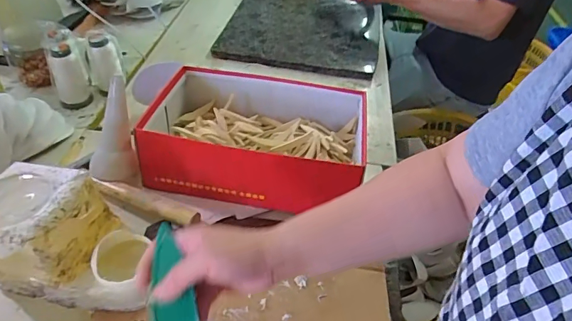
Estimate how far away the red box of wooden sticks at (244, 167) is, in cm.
67.3
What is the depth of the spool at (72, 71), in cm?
79.7
